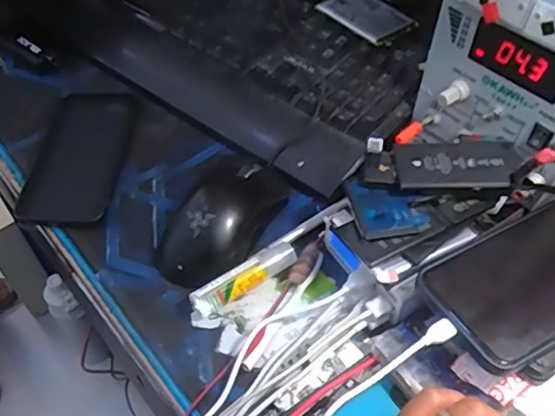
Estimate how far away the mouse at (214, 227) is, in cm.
45.1
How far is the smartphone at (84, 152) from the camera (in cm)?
51.7
